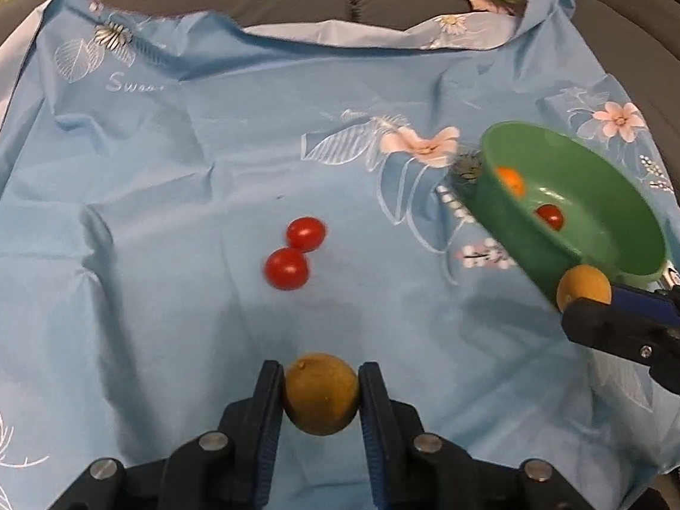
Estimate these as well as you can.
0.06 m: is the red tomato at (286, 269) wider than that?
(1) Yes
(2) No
2

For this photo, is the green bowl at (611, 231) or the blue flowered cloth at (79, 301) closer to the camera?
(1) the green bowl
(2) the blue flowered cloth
2

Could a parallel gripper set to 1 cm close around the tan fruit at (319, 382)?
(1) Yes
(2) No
2

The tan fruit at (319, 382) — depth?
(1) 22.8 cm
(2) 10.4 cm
2

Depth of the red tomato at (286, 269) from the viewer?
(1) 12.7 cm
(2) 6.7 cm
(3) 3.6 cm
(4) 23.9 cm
4

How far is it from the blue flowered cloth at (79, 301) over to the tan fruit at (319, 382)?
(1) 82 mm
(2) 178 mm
2

